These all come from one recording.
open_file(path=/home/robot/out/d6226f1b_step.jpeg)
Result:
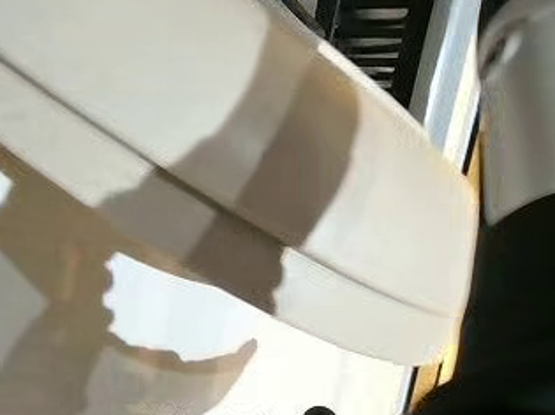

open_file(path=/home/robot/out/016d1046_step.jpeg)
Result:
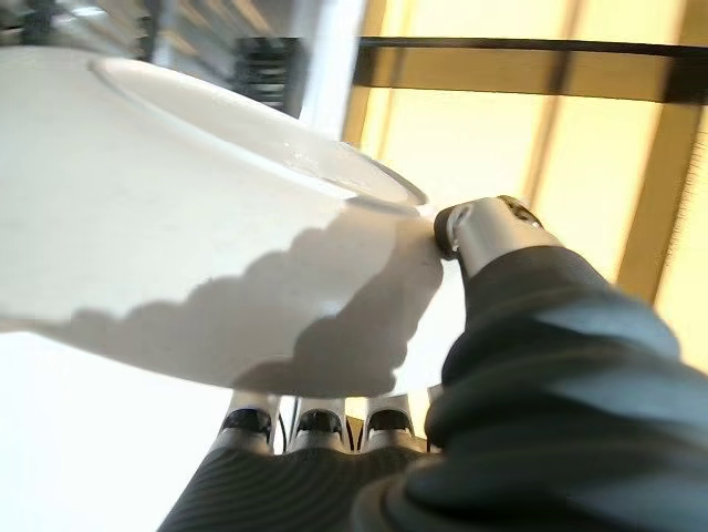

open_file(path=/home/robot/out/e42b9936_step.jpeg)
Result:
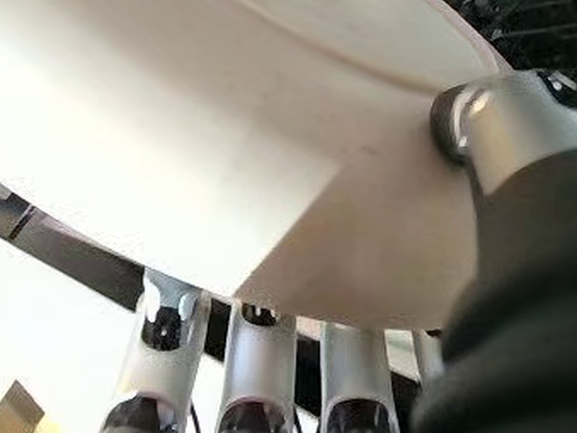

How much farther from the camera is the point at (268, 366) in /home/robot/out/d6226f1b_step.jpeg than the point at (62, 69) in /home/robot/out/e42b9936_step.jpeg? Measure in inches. 5.8
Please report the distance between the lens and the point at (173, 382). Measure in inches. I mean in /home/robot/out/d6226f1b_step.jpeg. 6.8
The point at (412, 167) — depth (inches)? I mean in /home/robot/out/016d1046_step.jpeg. 22.2
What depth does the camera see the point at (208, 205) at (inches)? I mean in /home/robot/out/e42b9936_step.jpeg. 3.5
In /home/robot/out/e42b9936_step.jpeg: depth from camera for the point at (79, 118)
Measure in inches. 3.4
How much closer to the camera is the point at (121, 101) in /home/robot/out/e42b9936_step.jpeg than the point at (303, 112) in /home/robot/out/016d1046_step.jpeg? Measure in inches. 13.3
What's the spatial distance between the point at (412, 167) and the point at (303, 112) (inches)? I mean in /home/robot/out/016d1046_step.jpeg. 8.4
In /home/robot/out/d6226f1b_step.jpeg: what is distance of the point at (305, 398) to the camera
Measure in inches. 10.6
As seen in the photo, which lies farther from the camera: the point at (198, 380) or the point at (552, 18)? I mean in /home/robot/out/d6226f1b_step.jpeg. point at (198, 380)
